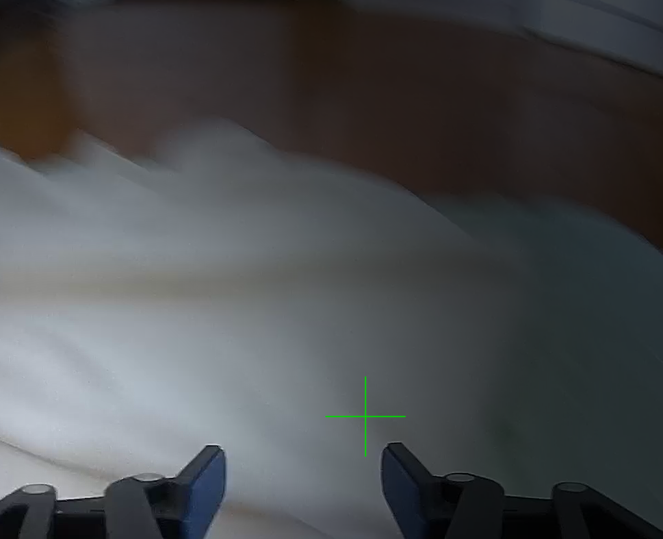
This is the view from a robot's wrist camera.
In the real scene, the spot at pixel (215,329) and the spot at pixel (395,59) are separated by 680mm, point to point.
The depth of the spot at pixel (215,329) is 315mm.
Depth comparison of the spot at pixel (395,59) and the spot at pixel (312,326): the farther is the spot at pixel (395,59).
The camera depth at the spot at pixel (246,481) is 248mm.
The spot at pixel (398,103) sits 693mm from the camera.
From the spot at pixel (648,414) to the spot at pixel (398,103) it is 539mm.
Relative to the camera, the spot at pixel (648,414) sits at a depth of 272mm.
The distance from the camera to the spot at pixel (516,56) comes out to 923mm.
